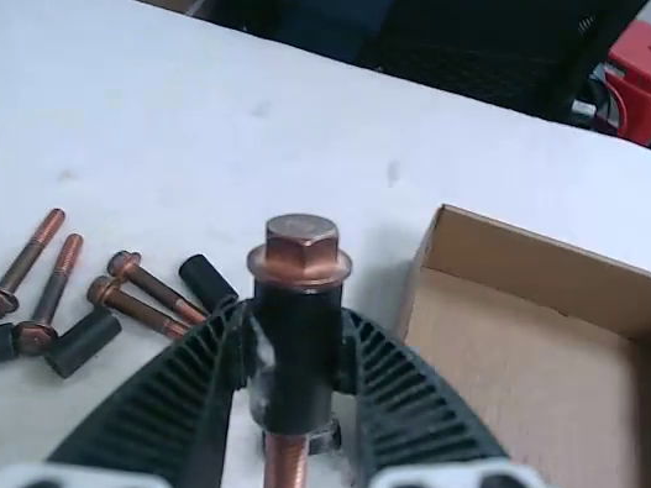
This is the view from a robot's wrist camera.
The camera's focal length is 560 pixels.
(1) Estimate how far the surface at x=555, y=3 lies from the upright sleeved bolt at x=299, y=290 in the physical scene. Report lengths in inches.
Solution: Best guess: 27.5 in.
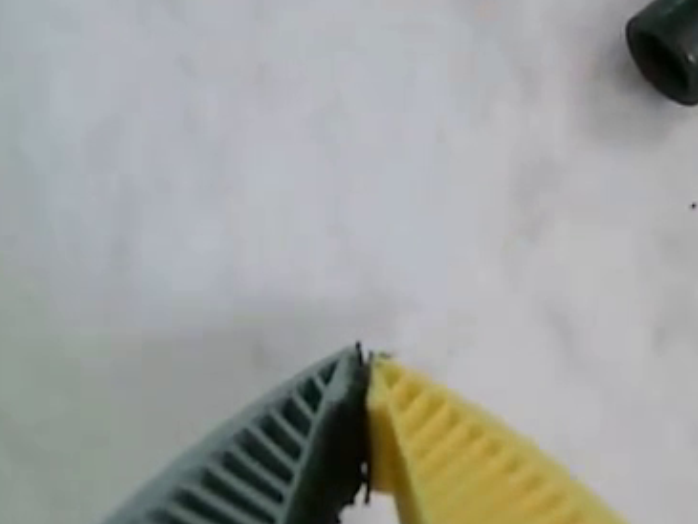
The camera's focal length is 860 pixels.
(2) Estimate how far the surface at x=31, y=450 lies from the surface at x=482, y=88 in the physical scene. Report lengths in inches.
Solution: Best guess: 3.9 in.
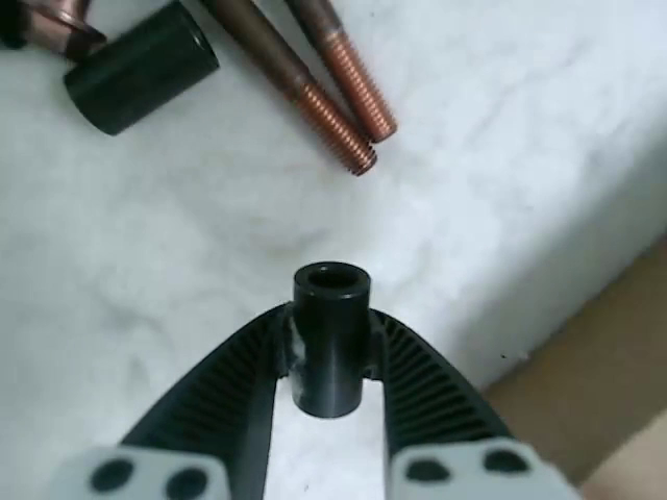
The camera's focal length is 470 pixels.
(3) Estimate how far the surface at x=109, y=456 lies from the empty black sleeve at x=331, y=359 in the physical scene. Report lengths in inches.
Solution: Best guess: 2.2 in.
